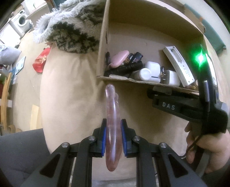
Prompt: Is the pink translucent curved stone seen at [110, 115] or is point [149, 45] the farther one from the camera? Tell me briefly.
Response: That would be point [149, 45].

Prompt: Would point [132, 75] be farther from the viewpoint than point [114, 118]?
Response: yes

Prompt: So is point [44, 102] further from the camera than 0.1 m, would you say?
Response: yes

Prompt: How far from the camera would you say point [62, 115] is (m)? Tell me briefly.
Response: Depth: 0.174 m.

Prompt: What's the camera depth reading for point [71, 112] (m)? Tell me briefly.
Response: It's roughly 0.177 m from the lens.

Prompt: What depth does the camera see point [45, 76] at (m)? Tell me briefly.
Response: The camera is 0.196 m from point [45, 76].

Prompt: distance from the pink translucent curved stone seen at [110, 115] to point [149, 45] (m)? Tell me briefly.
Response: My estimate is 0.212 m.

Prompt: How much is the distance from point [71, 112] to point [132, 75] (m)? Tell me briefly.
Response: 0.159 m or so.

